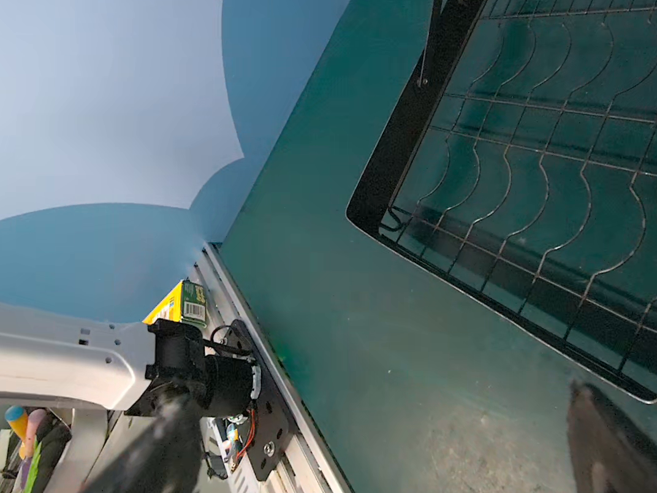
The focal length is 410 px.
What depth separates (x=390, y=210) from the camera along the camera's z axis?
44.3 cm

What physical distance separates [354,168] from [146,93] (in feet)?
1.178

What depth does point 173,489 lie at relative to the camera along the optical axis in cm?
9.5

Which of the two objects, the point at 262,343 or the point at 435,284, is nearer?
the point at 435,284

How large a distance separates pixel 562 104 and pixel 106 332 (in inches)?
18.01

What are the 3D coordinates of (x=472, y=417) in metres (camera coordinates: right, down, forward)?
(0.117, 0.126, 0.342)

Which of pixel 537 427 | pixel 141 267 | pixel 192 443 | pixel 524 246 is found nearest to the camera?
pixel 192 443

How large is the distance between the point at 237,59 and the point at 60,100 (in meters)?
0.259

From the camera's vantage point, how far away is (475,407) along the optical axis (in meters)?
0.340

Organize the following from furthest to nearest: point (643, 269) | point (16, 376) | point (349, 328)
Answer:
point (349, 328) → point (16, 376) → point (643, 269)

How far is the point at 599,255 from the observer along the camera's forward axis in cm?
28.9

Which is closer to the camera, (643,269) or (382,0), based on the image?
(643,269)

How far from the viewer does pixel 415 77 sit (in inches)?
15.49

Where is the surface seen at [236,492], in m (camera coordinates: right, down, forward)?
(-0.101, 0.258, 0.535)

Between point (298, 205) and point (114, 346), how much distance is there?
29.1 centimetres

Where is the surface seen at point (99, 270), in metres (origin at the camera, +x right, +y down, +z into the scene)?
(-0.375, 0.029, 0.741)

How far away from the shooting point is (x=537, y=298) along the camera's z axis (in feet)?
1.042

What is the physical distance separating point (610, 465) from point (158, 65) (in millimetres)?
712

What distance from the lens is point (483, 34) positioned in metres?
0.425

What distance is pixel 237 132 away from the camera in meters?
0.735

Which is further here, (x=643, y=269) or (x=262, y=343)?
(x=262, y=343)

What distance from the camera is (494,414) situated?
328 mm

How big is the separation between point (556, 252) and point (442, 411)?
0.157 m
